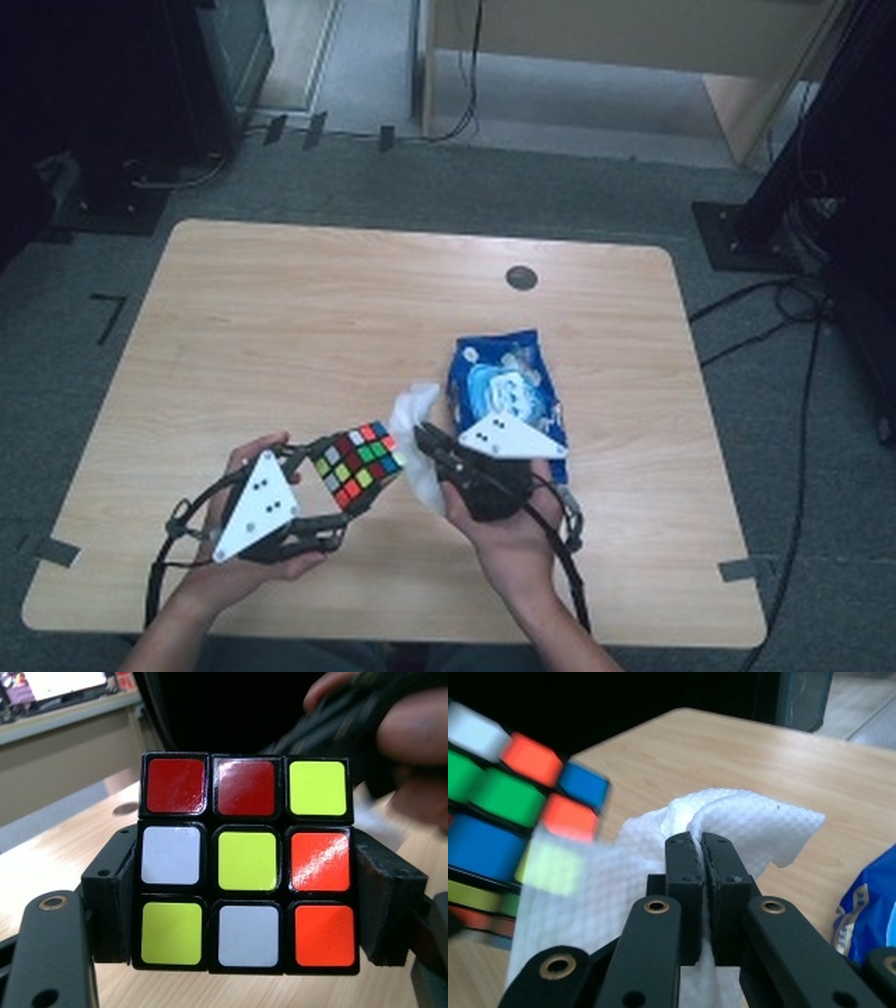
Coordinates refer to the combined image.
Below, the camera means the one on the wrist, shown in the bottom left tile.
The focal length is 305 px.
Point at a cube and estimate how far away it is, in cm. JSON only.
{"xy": [248, 862], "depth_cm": 8.3}
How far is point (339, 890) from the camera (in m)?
0.082
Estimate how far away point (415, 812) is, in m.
0.163
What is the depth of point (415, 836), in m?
0.322
